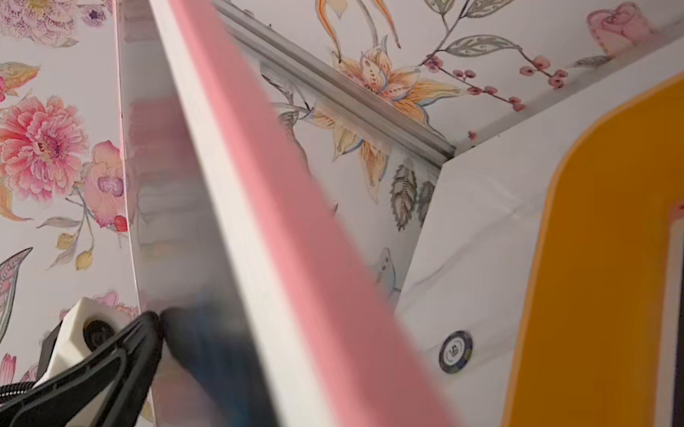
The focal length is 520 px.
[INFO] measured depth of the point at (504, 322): 524 millimetres.
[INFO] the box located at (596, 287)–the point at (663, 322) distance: 36 millimetres.
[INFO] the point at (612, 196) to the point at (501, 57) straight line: 287 millimetres.
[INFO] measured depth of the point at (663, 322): 392 millimetres.
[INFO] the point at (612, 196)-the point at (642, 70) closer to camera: The point at (612, 196).
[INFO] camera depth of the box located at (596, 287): 397 millimetres.
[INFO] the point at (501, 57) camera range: 667 millimetres.
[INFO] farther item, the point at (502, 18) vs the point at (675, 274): The point at (502, 18).
